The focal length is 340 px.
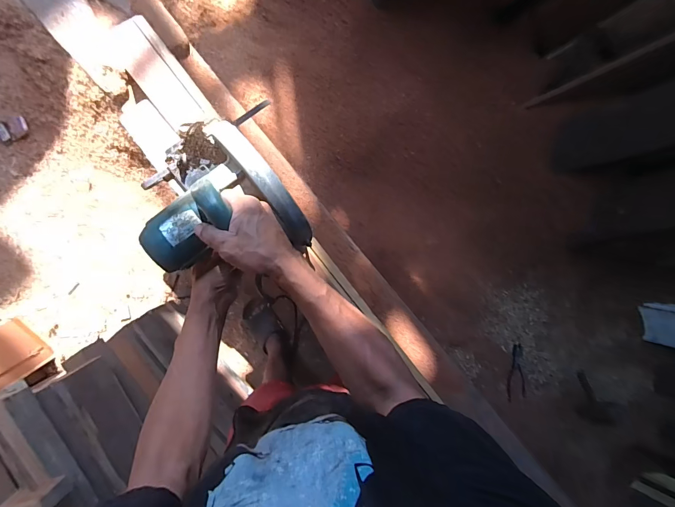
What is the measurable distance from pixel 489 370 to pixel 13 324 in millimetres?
1612

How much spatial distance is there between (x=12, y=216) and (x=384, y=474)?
5.169 ft

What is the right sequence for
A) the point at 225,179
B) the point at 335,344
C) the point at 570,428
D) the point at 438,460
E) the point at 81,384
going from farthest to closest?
the point at 570,428
the point at 81,384
the point at 225,179
the point at 335,344
the point at 438,460

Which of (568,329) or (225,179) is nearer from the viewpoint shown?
(225,179)

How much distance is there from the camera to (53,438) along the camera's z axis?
804 mm

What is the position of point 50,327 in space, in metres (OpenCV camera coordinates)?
(-1.040, 0.269, 1.251)

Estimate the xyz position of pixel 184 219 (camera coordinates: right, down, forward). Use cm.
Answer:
(-21.6, -4.8, 48.6)

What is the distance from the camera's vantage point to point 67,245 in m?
1.274

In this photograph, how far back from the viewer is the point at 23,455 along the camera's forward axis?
75.2cm

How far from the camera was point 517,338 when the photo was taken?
113.6 centimetres

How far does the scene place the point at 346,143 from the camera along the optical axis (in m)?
0.989

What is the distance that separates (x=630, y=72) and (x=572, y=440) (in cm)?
116.1

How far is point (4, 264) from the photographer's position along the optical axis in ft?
4.044

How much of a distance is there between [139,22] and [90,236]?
99.8 centimetres

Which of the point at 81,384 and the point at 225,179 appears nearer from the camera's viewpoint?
the point at 225,179

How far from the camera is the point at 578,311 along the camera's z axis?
3.672 ft

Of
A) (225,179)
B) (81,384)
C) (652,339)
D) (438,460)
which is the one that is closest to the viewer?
(438,460)

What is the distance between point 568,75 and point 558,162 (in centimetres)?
20.7

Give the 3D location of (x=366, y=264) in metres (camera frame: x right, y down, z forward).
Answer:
(0.064, 0.025, 0.754)

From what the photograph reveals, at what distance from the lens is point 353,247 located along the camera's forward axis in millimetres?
750

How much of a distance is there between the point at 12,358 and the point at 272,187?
1.232 metres

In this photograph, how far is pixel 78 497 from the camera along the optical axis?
80.1cm

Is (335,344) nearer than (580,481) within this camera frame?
Yes
